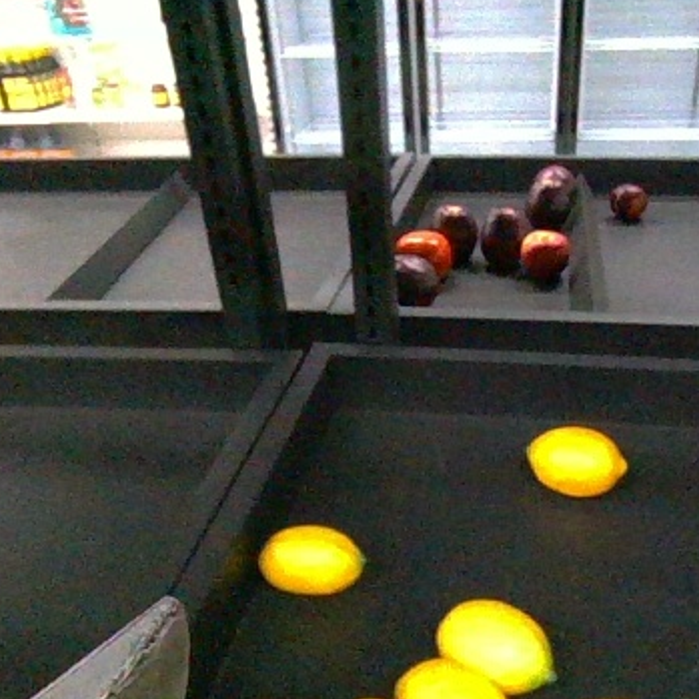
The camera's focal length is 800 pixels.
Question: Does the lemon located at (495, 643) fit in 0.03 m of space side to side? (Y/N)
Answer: N

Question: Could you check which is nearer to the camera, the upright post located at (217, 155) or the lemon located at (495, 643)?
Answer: the lemon

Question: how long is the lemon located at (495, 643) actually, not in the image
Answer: 0.089 m

